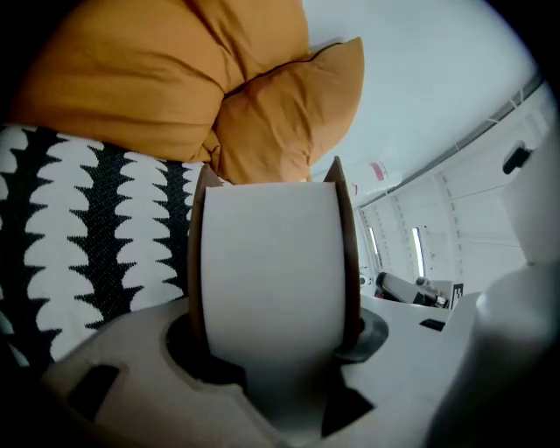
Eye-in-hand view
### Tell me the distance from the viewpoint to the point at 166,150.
97 millimetres

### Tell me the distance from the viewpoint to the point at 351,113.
286 millimetres

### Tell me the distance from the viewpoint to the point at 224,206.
70 millimetres

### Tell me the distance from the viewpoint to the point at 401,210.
2899 millimetres

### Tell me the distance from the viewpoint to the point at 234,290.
61 millimetres

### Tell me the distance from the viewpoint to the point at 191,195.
129 millimetres

